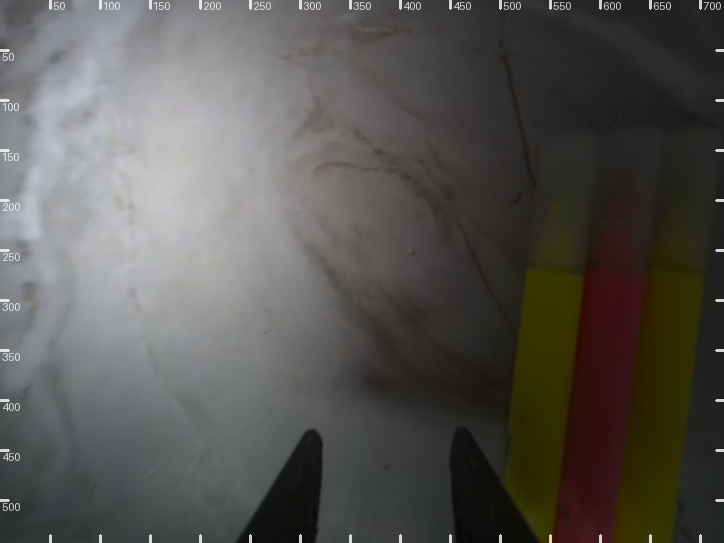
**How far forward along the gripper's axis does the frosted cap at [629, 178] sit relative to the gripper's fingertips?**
In the gripper's forward direction, the gap from the tips to the frosted cap at [629, 178] measures 3.8 cm.

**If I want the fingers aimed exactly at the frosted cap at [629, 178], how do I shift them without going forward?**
Lining up the fingers on the frosted cap at [629, 178] means moving them 7.2 cm to the right and 5.7 cm up.

